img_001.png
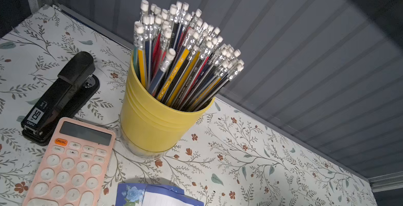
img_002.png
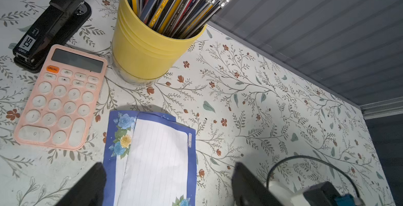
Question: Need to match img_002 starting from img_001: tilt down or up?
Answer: down

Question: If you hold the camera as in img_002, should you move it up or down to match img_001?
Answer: up

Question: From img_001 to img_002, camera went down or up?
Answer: down

